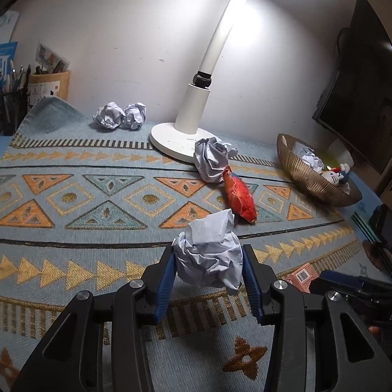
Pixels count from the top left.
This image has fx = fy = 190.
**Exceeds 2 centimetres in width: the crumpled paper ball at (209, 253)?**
yes

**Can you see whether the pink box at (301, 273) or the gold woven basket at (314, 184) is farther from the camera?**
the gold woven basket

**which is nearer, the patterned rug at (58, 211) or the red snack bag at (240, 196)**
the patterned rug

